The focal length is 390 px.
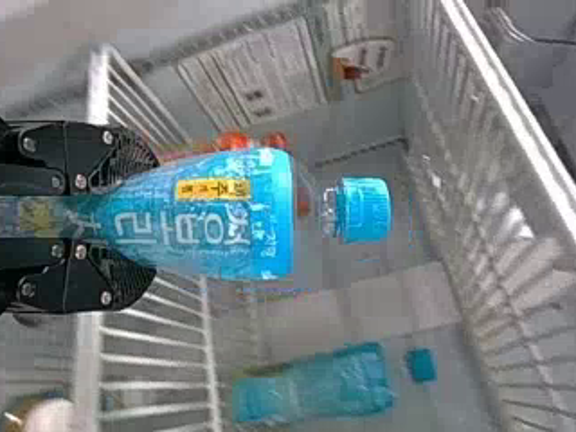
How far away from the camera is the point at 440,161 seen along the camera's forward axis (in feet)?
1.39

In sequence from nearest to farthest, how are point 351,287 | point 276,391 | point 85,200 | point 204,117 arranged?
point 85,200 < point 276,391 < point 204,117 < point 351,287

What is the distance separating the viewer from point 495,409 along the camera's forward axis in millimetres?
469

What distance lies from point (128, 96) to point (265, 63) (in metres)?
0.15

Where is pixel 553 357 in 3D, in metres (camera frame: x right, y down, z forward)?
(0.186, 0.099, 0.277)

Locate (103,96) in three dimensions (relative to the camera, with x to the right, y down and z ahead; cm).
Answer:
(-15.3, -9.9, 31.8)

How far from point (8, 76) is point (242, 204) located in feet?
1.28

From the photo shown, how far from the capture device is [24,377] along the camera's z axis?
493 mm

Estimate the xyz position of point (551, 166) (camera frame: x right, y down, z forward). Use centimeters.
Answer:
(13.9, -2.6, 20.9)

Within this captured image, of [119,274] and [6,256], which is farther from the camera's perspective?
[119,274]

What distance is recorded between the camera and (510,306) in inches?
13.18

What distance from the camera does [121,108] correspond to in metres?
0.35

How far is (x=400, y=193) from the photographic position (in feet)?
1.95

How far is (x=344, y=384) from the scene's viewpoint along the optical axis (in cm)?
37.0

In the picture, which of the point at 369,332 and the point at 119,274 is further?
the point at 369,332

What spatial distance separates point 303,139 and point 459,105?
26.2 cm

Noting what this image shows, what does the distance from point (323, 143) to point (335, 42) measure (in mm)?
174

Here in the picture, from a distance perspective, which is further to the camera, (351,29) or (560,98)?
(560,98)

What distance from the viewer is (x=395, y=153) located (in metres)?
0.60

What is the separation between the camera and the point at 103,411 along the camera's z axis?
0.23 metres

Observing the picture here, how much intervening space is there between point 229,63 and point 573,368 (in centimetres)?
39.1

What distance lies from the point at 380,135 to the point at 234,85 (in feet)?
0.79

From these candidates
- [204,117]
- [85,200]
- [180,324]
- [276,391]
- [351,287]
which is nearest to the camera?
[85,200]
